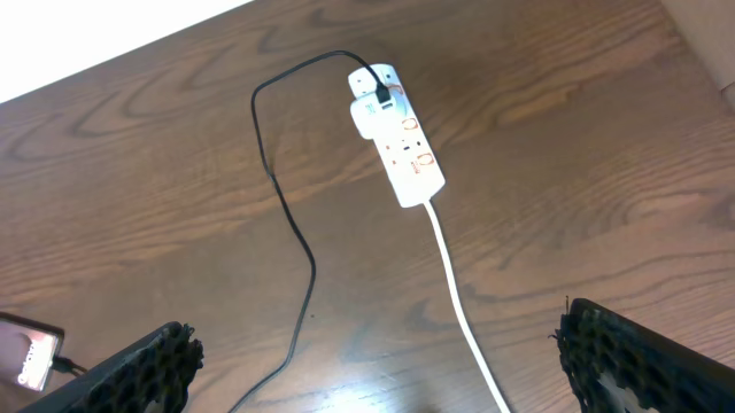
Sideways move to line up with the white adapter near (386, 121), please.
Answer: My estimate is 2.5 centimeters to the right.
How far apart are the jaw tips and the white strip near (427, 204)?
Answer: 40.6 centimeters in a straight line.
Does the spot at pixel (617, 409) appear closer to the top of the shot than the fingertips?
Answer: No.
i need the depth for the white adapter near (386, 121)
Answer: About 47.3 centimeters from the camera.
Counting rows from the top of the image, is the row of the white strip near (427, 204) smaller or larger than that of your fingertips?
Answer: The row number is smaller for the white strip near (427, 204).
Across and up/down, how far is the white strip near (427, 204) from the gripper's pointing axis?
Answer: Move the gripper 8.1 centimeters to the right and 13.2 centimeters down.
